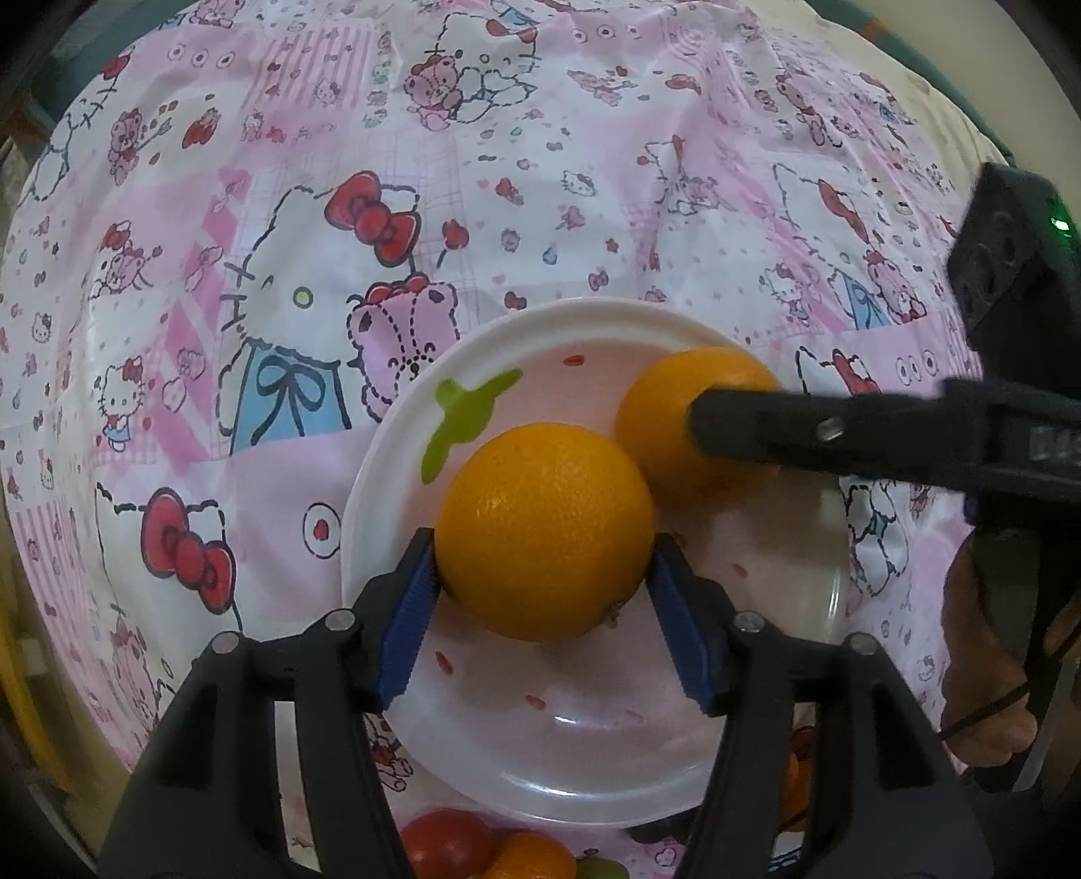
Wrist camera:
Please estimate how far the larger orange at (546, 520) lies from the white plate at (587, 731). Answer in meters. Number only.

0.099

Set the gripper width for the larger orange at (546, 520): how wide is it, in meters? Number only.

0.052

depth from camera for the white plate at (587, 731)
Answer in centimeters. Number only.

12.5

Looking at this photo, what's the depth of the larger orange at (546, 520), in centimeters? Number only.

9.1

